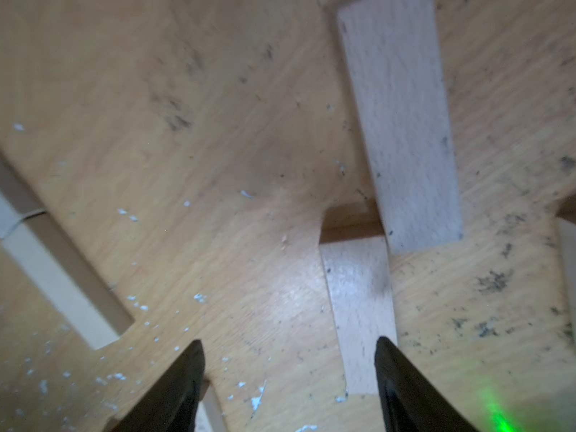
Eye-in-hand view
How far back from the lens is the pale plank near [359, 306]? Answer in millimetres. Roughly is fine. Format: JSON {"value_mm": 117}
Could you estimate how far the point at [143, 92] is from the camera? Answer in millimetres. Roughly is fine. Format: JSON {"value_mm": 113}
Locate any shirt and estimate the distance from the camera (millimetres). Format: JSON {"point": null, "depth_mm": null}
